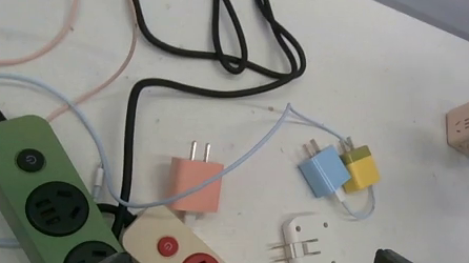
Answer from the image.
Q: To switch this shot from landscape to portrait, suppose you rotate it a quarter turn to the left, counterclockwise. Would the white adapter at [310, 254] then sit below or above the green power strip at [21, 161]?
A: above
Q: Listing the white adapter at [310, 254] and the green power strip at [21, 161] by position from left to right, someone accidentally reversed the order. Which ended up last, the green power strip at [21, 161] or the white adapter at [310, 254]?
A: the green power strip
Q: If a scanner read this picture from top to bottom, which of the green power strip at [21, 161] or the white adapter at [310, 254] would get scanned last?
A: the white adapter
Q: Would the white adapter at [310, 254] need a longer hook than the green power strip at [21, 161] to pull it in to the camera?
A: yes
